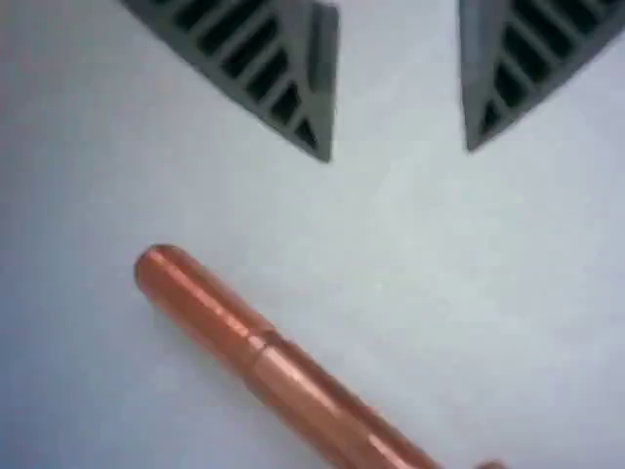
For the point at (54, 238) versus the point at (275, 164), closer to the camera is the point at (275, 164).
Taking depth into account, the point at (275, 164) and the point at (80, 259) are ten centimetres apart.
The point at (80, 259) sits nineteen centimetres from the camera.
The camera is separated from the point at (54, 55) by fifteen centimetres.
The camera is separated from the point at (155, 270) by seventeen centimetres.
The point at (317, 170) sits sixteen centimetres from the camera.
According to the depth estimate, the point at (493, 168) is fifteen centimetres from the camera.
